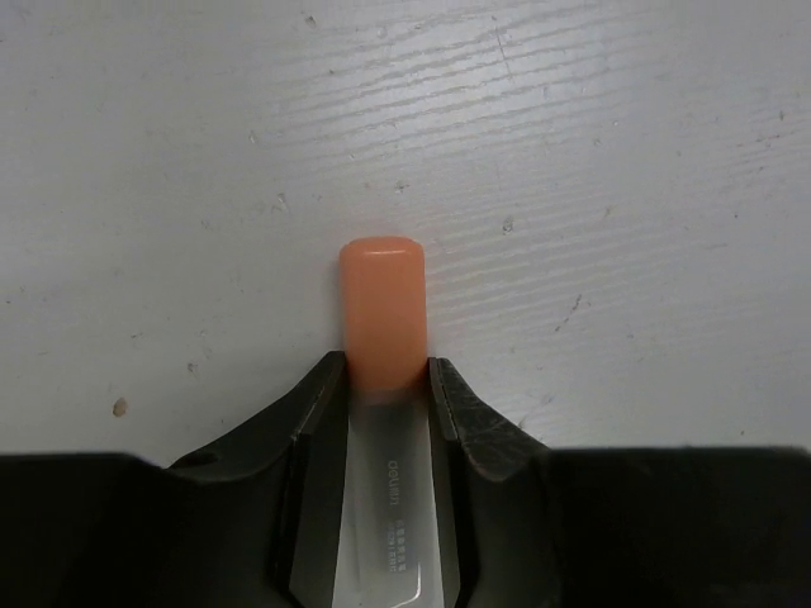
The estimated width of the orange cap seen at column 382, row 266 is two centimetres.
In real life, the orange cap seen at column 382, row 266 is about four centimetres long.
